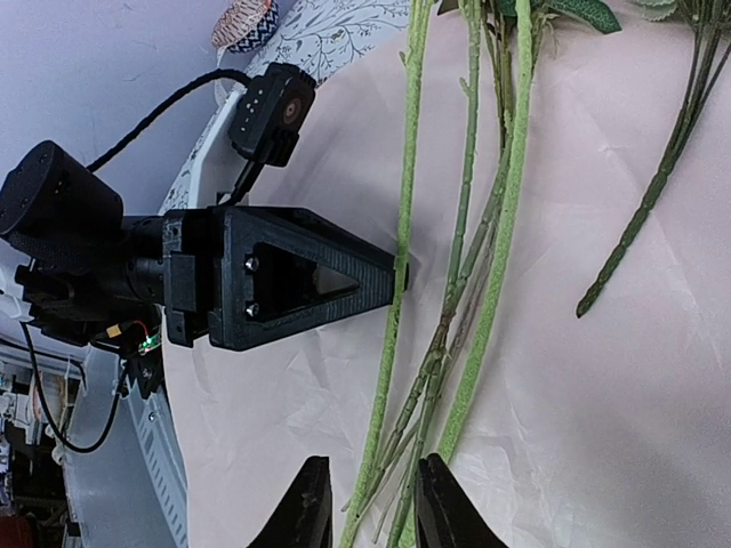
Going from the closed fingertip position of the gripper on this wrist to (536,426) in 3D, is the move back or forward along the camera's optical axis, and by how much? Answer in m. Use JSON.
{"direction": "forward", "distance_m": 0.051}

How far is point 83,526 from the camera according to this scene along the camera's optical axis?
44.4 centimetres

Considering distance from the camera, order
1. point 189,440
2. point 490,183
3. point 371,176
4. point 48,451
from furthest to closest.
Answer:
point 48,451 → point 189,440 → point 371,176 → point 490,183

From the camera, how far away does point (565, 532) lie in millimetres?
119

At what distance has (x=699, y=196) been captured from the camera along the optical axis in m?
0.121

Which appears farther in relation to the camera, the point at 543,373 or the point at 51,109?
the point at 51,109

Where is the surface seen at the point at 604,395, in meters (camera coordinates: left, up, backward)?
(-0.095, -0.049, -0.130)

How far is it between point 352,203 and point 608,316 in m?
0.171

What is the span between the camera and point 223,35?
0.467 metres

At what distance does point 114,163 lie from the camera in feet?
1.634

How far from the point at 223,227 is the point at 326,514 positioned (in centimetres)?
12.6

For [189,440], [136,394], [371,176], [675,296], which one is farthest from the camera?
[136,394]

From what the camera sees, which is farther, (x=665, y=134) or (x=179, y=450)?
(x=179, y=450)

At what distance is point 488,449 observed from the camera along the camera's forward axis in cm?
15.3

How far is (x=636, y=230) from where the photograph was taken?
13.6 cm

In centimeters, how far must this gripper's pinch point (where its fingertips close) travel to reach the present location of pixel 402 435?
9.1

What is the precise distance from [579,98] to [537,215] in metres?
0.069

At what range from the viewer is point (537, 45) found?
17.7 cm

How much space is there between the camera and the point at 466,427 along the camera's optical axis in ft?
0.531

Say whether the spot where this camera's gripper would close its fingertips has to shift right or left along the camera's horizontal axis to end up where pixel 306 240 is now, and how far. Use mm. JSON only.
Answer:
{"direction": "left", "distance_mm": 27}

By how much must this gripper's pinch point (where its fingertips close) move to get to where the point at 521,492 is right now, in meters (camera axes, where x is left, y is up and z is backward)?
(-0.063, -0.040, -0.044)

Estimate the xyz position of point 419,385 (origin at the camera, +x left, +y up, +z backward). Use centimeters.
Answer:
(-2.4, -5.3, -17.5)

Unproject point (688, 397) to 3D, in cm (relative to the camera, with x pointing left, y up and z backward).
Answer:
(-12.2, -4.8, -10.8)

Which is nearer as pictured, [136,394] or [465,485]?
[465,485]

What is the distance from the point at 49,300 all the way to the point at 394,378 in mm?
238

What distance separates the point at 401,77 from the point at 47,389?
2.696 feet

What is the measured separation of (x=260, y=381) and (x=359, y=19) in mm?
350
